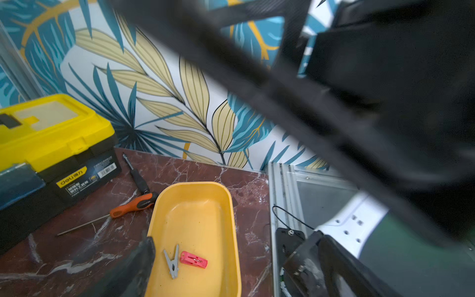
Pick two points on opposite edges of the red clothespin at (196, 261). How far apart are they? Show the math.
True size ≈ 5.6 cm
Edge pixels: (180, 255), (206, 266)
Apparent size = √((206 - 180)² + (266 - 255)²) = 28 px
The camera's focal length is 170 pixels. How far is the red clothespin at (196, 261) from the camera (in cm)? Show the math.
Distance = focal length · true size / apparent size = 170 · 5.6 / 28 = 34.0 cm
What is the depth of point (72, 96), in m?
0.496
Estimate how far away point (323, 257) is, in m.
0.090
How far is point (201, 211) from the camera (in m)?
0.421
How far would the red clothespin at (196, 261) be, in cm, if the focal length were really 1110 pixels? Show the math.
Distance = focal length · true size / apparent size = 1110 · 5.6 / 28 = 222.0 cm
